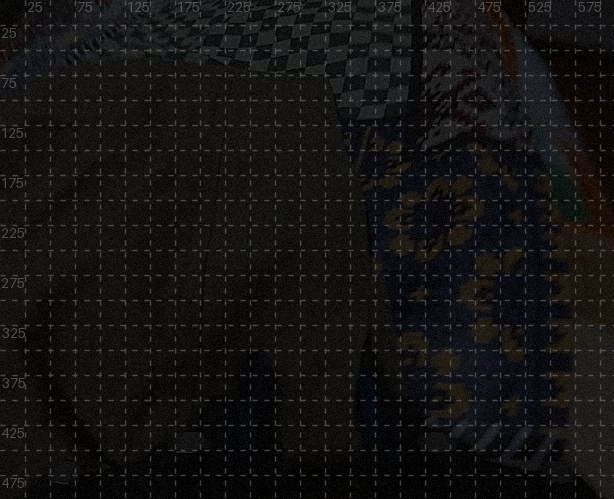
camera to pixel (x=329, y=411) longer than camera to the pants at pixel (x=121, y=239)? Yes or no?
No.

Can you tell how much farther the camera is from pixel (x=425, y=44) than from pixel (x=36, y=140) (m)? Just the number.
0.077

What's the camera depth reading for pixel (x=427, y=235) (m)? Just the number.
0.161

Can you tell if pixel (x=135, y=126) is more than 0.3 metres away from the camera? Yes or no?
No.

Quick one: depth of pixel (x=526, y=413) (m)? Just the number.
0.116

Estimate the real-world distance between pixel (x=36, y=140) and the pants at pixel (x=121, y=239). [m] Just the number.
0.094

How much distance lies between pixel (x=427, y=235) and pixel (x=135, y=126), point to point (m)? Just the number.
0.143

